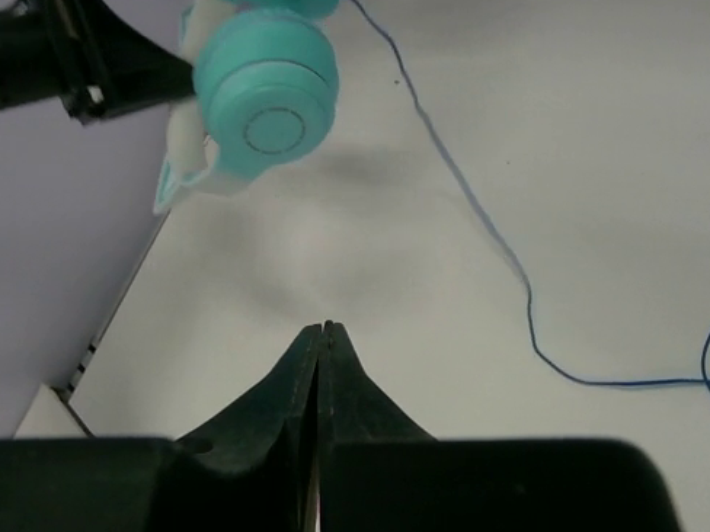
Is the spot at pixel x=346, y=121 located more distant from the camera compared to the spot at pixel x=297, y=95?
A. No
B. Yes
B.
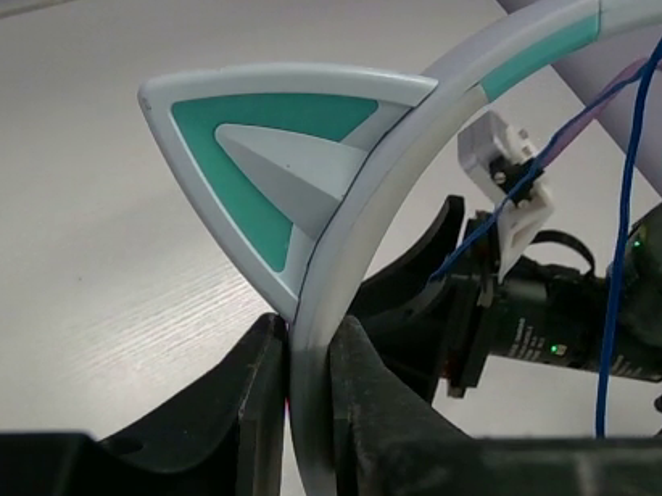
Is the spot at pixel x=551, y=16 located more distant from the camera compared to the spot at pixel x=161, y=53?
A. Yes
B. No
B.
